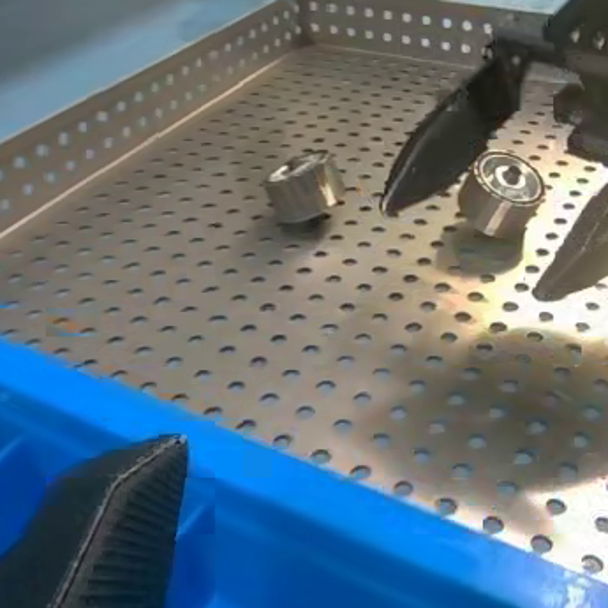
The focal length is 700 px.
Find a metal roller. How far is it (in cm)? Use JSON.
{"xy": [501, 191], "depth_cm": 30.9}
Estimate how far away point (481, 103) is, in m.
0.255
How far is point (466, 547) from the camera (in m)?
0.135
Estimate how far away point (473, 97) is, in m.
0.253
